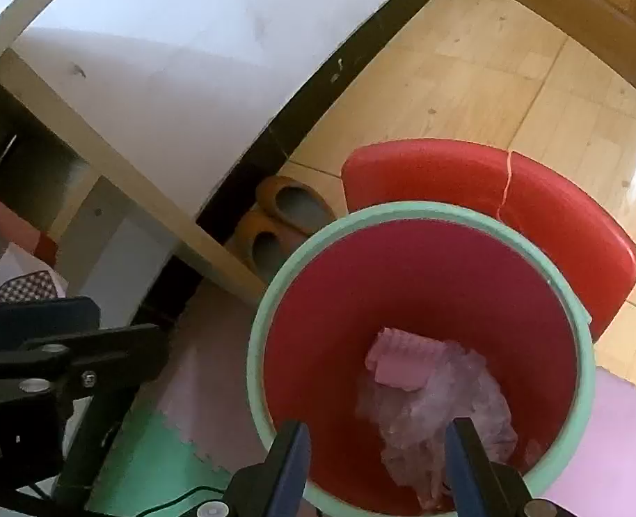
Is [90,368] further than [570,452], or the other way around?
[570,452]

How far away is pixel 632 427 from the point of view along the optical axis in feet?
1.80

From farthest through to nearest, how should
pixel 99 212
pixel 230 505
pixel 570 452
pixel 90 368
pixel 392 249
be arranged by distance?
1. pixel 99 212
2. pixel 392 249
3. pixel 570 452
4. pixel 90 368
5. pixel 230 505

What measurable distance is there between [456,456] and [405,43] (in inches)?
51.56

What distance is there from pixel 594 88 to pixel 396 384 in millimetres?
974

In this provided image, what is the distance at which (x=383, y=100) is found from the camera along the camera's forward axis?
108.2cm

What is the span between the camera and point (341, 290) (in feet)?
1.25

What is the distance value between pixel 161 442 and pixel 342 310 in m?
0.71

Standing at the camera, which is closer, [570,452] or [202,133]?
[570,452]

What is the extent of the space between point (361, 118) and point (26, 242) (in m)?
0.93

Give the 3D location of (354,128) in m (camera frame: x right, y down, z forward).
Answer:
(0.086, -0.336, 1.068)

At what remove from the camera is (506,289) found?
1.104 ft

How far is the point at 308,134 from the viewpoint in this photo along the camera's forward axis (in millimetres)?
1112

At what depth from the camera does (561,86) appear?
92.5cm

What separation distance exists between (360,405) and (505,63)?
1.01m

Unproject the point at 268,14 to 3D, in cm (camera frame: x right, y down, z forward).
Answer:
(-12.9, -55.1, 85.5)

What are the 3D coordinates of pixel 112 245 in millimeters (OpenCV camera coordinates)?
(-407, -37, 778)

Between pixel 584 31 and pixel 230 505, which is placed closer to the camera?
pixel 230 505

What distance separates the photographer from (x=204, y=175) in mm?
923

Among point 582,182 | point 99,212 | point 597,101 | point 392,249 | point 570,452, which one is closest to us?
point 570,452

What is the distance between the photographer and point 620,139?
0.81m

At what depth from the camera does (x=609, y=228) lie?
0.27 metres

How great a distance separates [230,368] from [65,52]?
0.71 m
